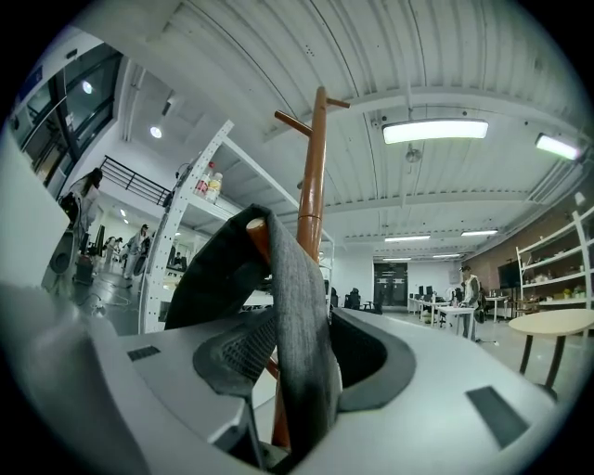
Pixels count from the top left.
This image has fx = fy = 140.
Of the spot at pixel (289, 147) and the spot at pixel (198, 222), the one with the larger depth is the spot at pixel (289, 147).
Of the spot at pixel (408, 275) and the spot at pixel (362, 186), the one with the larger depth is the spot at pixel (408, 275).
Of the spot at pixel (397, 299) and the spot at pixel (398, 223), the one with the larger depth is the spot at pixel (397, 299).
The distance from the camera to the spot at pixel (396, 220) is 3.1 meters.
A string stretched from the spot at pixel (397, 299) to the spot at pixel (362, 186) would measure 5.1 meters.
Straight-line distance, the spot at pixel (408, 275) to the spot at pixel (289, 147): 6.2 meters.
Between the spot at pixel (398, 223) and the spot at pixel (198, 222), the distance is 4.1 meters.
